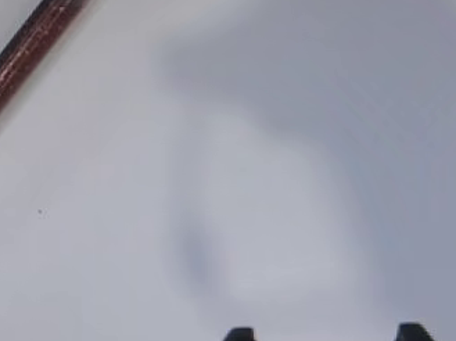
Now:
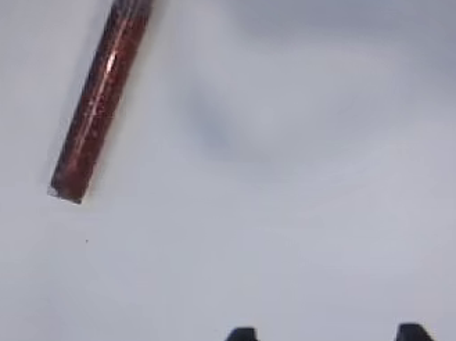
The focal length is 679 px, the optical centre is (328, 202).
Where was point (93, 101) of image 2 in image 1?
[6, 66]
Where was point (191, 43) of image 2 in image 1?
[112, 42]
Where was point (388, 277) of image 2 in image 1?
[234, 292]
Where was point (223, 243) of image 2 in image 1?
[90, 226]
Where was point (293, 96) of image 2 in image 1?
[189, 109]
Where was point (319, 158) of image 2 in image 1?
[199, 169]
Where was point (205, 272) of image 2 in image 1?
[65, 250]
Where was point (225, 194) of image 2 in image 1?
[104, 182]
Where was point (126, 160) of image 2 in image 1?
[21, 128]
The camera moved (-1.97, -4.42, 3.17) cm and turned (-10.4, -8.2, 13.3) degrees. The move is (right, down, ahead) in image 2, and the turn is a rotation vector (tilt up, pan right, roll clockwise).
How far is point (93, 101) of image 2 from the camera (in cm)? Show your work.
Same point in image 1: (6, 66)
Lens distortion: small
Without the rotation = (6, 66) rotated by (10.4, 8.2, -13.3) degrees = (71, 12)
Disparity in y = 12 - 101 = -89 px
Pixels from centre = 12 - 202 = -190 px
Depth = (focal length * move down - pixels from centre * move ahead) / disparity = (679 * (-4.42) - (-190) * 3.17) / (-89) = (-3001.18 - (-602.3)) / (-89) = -2398.88 / (-89) = 27.0 cm
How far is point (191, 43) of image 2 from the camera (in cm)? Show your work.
Same point in image 1: (112, 42)
Lens distortion: small
Without the rotation = (112, 42) rotated by (10.4, 8.2, -13.3) degrees = (160, -40)
Disparity in y = -40 - 43 = -83 px
Pixels from centre = -40 - 202 = -242 px
Depth = (focal length * move down - pixels from centre * move ahead) / disparity = (679 * (-4.42) - (-242) * 3.17) / (-83) = (-3001.18 - (-767.14)) / (-83) = -2234.04 / (-83) = 26.9 cm
